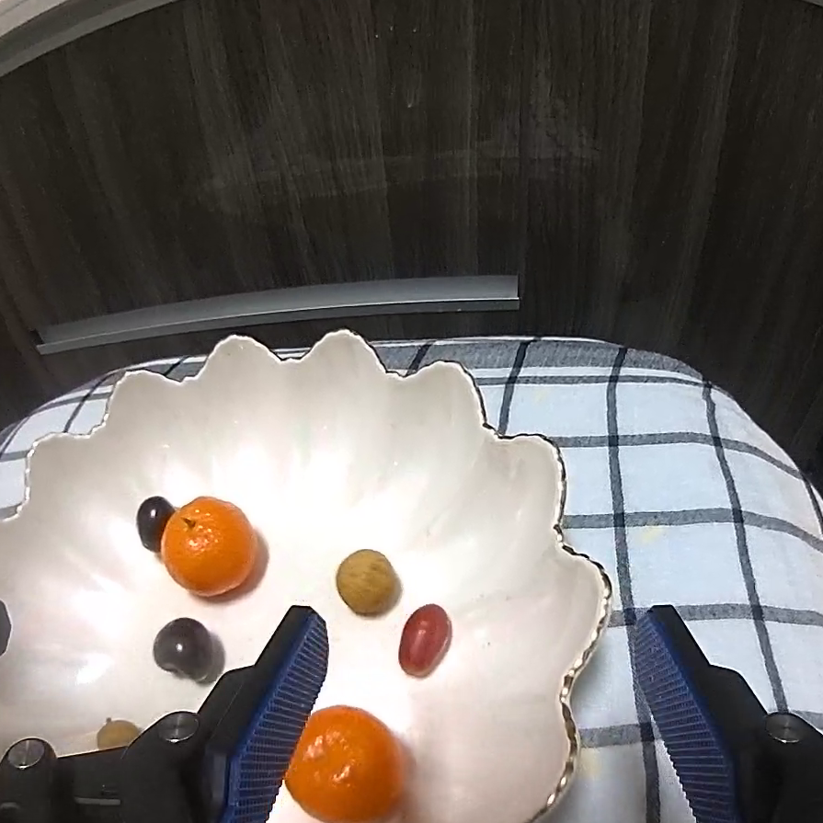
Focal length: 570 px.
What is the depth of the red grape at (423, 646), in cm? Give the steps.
Real span ≈ 3.1 cm
Edges: (416, 678), (434, 604)
Apparent span = √((434 - 416)² + (678 - 604)²) = 76 px
Depth = focal length · real span / apparent span = 570 · 3.1 / 76 = 23.2 cm
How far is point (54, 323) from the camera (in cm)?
51.8
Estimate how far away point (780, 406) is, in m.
0.665
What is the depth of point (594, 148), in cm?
42.8
